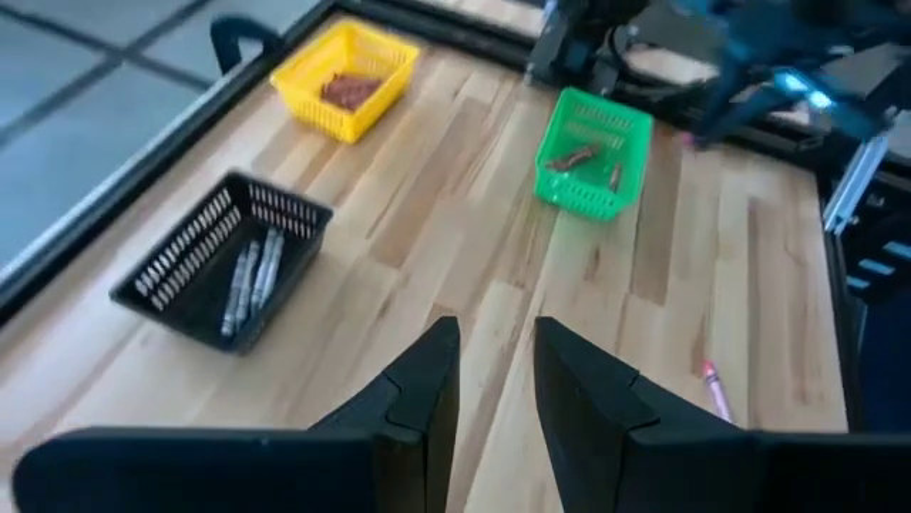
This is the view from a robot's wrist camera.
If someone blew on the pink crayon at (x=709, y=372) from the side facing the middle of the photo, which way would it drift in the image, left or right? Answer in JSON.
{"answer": "right"}

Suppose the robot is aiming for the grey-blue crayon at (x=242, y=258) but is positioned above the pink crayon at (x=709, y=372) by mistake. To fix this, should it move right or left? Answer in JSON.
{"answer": "left"}

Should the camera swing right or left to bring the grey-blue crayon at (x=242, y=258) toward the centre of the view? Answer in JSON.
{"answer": "left"}

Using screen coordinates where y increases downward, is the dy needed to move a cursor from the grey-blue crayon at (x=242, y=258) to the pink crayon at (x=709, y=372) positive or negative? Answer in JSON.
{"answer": "positive"}

